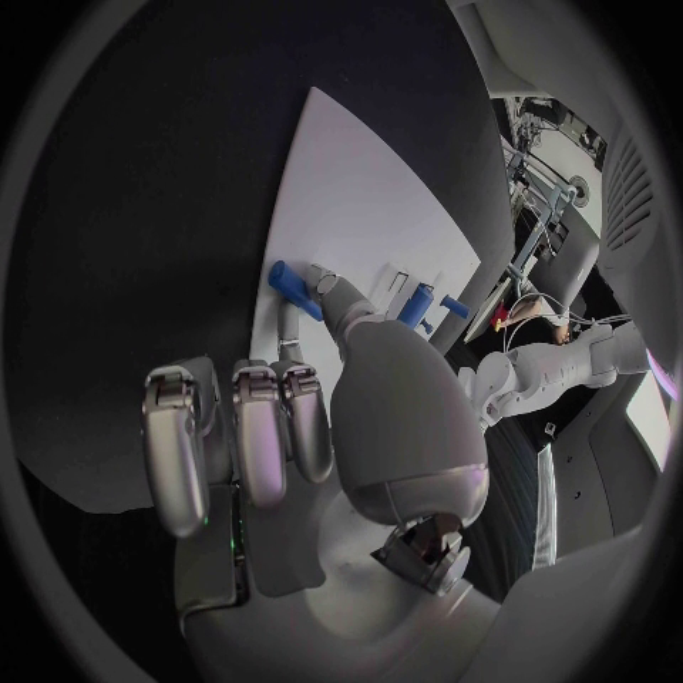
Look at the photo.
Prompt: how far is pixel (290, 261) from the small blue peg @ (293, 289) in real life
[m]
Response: Approximately 0.015 m

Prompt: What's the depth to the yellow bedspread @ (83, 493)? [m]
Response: Not in view

